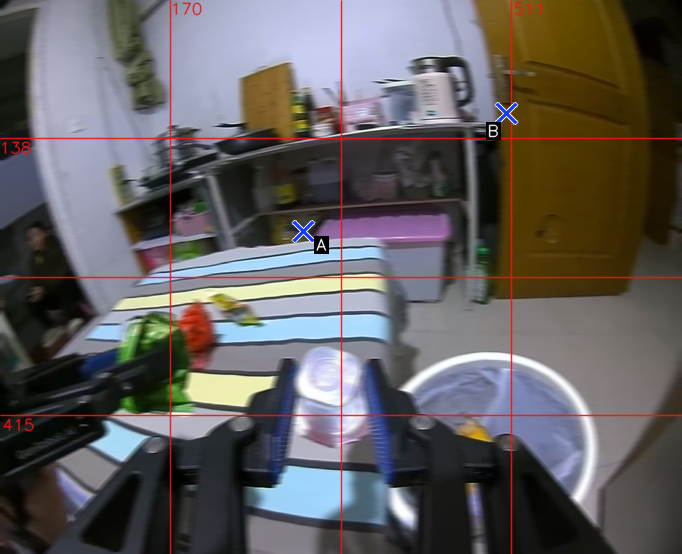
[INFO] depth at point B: 0.761 m
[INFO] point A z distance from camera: 1.501 m
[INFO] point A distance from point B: 1.120 m
